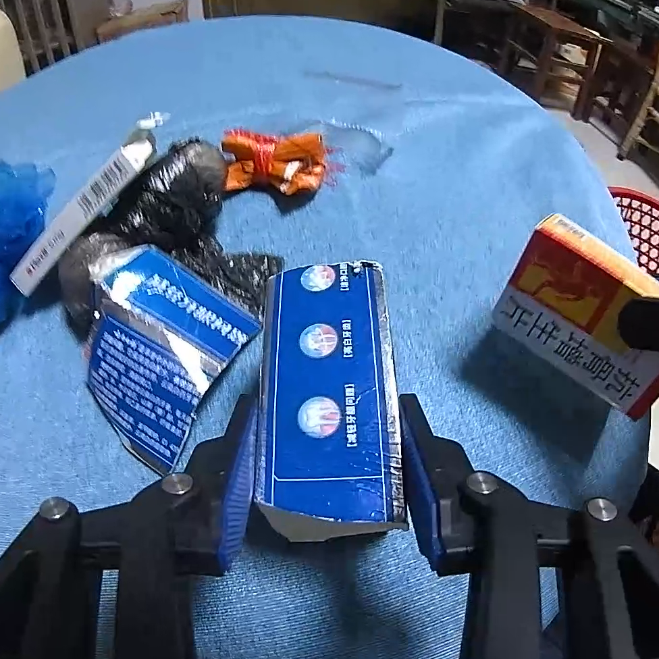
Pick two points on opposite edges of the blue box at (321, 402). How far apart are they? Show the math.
Real size ≈ 3.6 cm
Edges: (261, 406), (397, 397)
Apparent size = √((397 - 261)² + (406 - 397)²) = 136 px
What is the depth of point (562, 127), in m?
0.36
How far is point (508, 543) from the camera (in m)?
0.06
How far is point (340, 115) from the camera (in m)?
0.33
